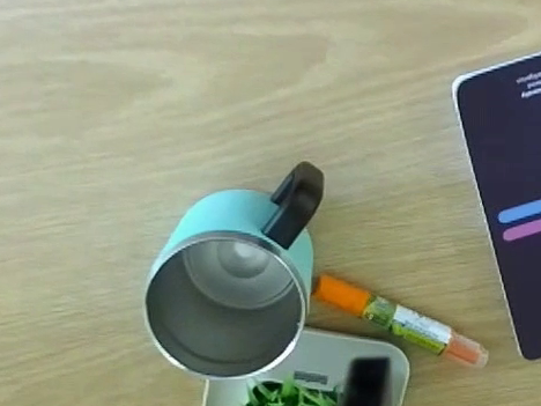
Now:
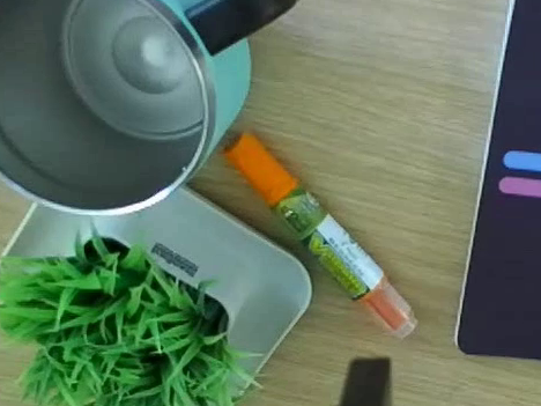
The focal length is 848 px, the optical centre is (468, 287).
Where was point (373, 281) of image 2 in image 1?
[446, 337]
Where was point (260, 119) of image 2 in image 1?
[327, 262]
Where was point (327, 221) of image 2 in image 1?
[399, 310]
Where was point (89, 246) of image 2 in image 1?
[256, 391]
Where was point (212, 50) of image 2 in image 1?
[285, 246]
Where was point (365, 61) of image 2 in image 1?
[380, 195]
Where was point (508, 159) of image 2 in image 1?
[501, 217]
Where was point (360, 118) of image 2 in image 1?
[392, 233]
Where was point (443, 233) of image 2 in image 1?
[481, 284]
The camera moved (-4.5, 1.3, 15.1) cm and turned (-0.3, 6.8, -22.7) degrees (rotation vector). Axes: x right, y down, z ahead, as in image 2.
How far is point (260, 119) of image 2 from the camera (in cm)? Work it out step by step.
Match in image 1: (327, 262)
Lens distortion: small
Corrected for the turn = (327, 262) rotated by (0.3, -6.8, 22.7) degrees = (246, 183)
Parallax in y = 183 − 119 = 64 px
Pixels from centre = 183 − 287 = -104 px
Depth = (focal length × move down − pixels from centre × move ahead) / parallax = (848 × 1.3 − (-104) × 15.1) / 64 = (1102.4 − (-1570.4)) / 64 = 2672.8 / 64 = 41.8 cm
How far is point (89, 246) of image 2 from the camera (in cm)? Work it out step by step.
Match in image 1: (256, 391)
Lens distortion: small
Corrected for the turn = (256, 391) rotated by (0.3, -6.8, 22.7) degrees = (124, 277)
Parallax in x = 124 − 89 = 35 px
Pixels from centre = 124 − 468 = -344 px
Depth = (focal length × move right − pixels from centre × move ahead) / parallax = (848 × (-4.5) − (-344) × 15.1) / 35 = (-3816 − (-5194.4)) / 35 = 1378.4 / 35 = 39.4 cm
